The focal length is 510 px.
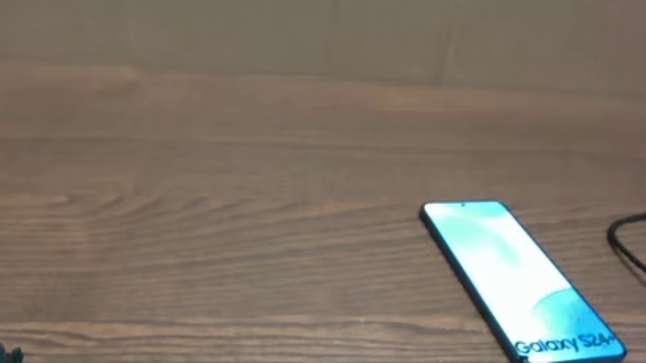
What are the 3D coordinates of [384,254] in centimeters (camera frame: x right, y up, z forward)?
(4.4, -5.4, 37.7)

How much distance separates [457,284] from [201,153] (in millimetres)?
238

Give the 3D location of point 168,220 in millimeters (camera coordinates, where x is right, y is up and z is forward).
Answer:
(-114, -28, 368)

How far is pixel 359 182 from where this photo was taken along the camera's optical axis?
452 millimetres

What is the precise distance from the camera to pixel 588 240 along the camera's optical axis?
0.436 metres

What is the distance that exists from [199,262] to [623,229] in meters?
0.358

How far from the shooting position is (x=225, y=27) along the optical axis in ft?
1.922

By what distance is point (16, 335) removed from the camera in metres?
0.267

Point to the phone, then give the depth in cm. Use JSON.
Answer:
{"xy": [518, 281], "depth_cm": 36.5}

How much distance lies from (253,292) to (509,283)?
0.579 ft

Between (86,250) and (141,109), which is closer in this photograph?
(86,250)

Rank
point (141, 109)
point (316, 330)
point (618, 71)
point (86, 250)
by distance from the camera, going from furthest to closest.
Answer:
point (618, 71)
point (141, 109)
point (86, 250)
point (316, 330)

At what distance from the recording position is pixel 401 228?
408mm

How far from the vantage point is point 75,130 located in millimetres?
447

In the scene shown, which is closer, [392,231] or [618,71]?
[392,231]

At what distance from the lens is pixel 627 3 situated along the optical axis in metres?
0.667

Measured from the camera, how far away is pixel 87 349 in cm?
26.8

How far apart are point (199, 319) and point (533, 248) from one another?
0.831 feet
